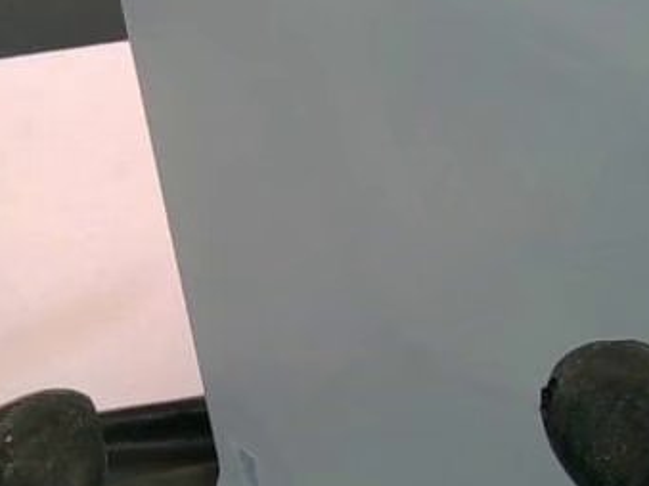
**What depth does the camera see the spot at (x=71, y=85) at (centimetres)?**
Roughly 65.2 cm from the viewpoint.

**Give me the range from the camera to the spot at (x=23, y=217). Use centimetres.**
The depth is 65.9 cm.

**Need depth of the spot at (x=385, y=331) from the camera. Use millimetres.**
197 mm, roughly.

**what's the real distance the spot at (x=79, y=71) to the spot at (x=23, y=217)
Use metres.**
It's about 0.132 m.

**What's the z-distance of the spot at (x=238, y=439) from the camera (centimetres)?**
32.2 cm.

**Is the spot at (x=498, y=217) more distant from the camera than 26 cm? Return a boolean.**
False

